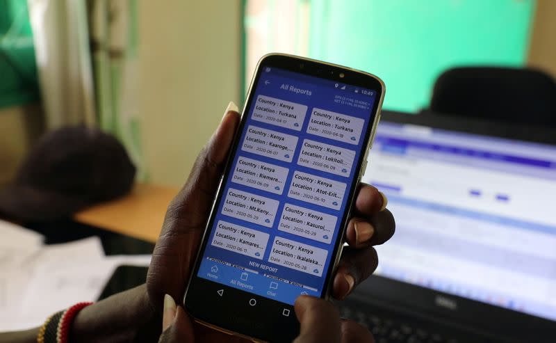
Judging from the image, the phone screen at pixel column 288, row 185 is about 12.2 centimetres long.
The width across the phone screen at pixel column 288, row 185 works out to 6.6 centimetres.
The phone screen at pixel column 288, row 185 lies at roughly 41.8 centimetres from the camera.
